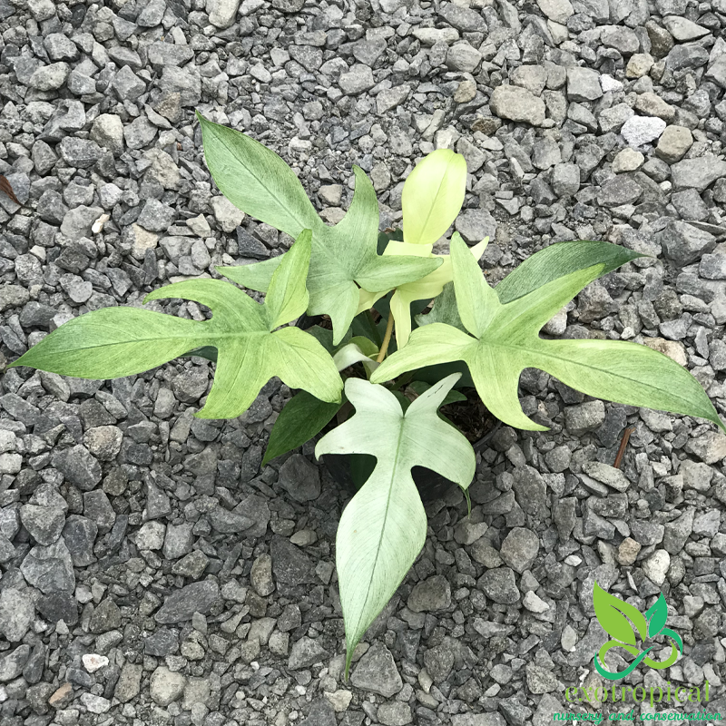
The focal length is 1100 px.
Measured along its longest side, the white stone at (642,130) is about 1.5 in.
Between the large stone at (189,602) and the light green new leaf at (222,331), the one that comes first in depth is the light green new leaf.
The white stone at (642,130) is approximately 0.9 in in width.
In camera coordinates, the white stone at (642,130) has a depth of 35.5 in.
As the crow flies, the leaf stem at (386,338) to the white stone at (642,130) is 13.5 in.
